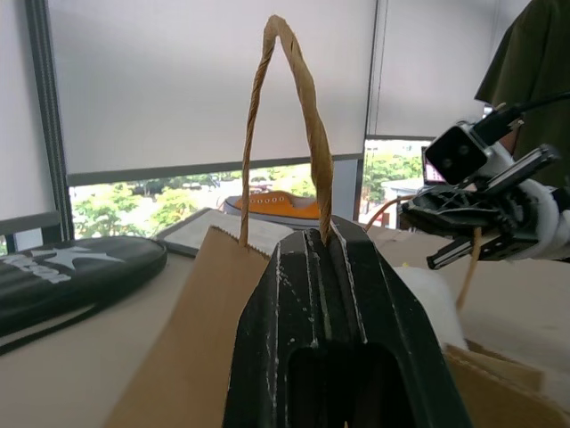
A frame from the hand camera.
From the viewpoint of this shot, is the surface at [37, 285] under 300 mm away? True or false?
false
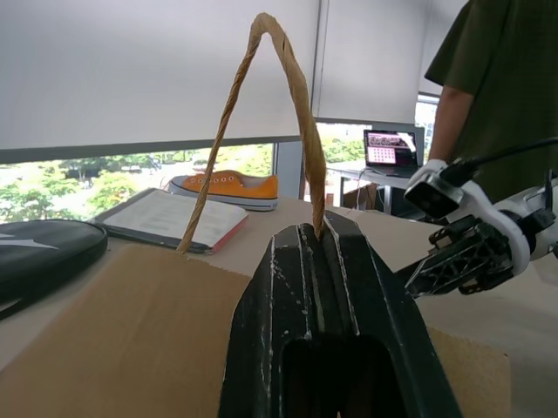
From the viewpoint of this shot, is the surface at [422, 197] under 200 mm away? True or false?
false
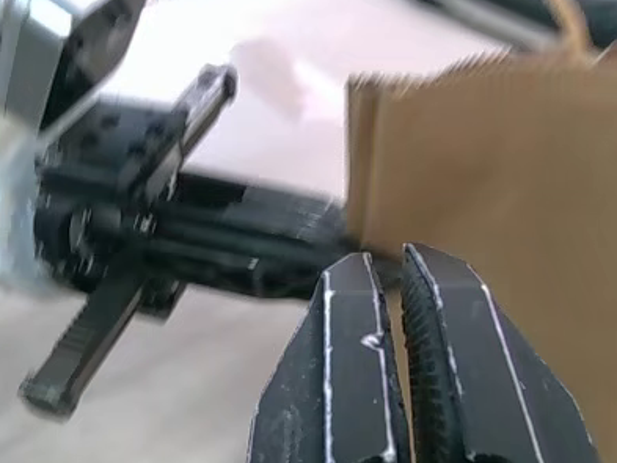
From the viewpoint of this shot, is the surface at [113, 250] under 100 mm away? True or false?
false
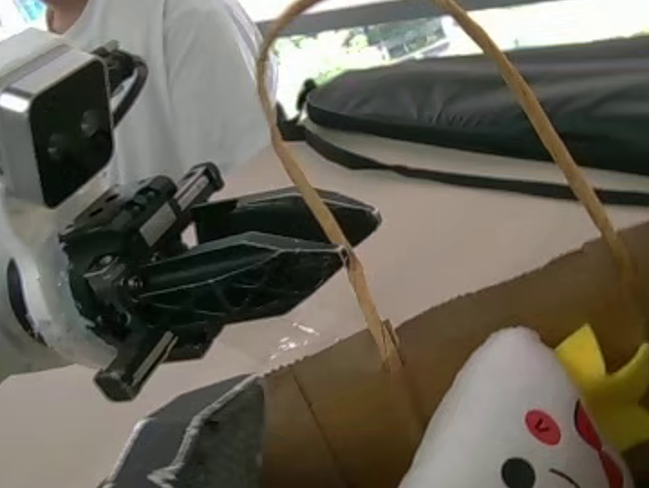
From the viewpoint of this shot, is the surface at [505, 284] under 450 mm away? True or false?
true
